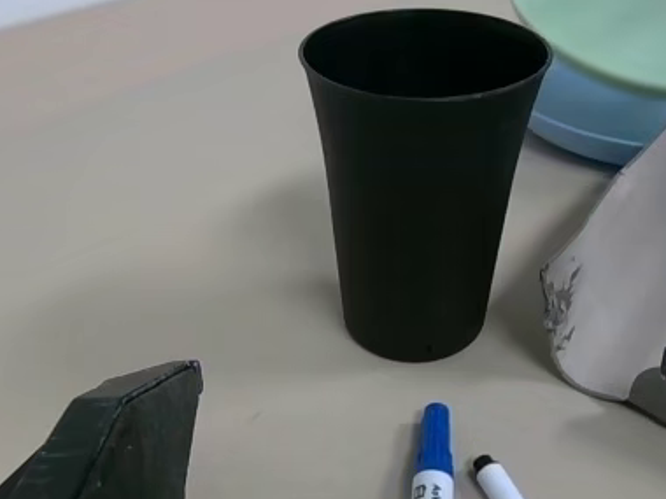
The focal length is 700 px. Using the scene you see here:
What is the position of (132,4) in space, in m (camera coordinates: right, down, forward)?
(-0.186, -0.228, 0.669)

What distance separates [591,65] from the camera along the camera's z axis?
36.9cm

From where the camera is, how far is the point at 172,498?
87 mm

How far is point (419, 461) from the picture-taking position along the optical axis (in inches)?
8.64

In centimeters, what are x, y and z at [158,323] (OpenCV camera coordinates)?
(-7.3, 3.2, 29.5)

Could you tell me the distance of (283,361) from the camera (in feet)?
0.90

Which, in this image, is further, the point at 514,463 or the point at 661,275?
the point at 661,275

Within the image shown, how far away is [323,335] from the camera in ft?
0.93

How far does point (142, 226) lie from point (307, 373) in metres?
0.13

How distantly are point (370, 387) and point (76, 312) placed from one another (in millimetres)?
134

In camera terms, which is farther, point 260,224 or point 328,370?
point 260,224

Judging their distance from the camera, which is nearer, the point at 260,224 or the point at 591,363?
the point at 591,363

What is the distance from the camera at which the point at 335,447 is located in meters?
0.24

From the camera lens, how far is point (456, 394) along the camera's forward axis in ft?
0.83

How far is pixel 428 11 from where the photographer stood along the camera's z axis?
0.846 feet

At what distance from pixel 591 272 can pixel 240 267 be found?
15.4 cm

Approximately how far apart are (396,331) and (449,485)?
69 mm

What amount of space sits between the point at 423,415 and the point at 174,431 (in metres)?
0.17

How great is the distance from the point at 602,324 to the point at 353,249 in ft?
0.34

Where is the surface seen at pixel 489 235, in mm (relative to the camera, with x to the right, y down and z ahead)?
(57, -5, 250)

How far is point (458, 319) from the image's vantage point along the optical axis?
0.26 metres
